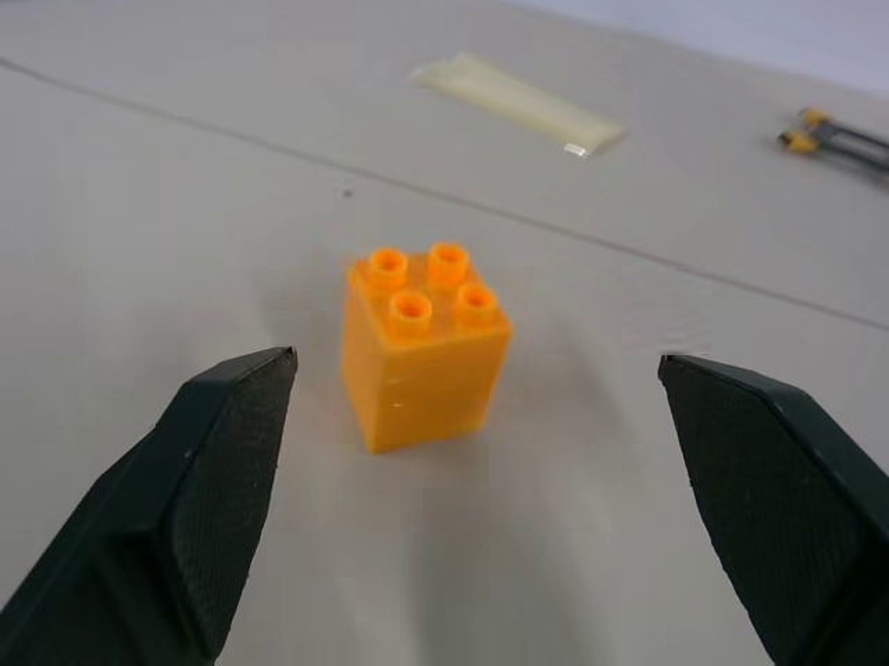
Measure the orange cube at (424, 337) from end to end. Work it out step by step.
Physical size ≈ 4.7 cm
Endpoints: (407, 256), (445, 437)
Apparent size = sqrt((445 - 407)^2 + (437 - 256)^2) = 185 px
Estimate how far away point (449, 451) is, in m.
0.136
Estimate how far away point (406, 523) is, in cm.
12.0
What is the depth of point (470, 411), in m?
0.137
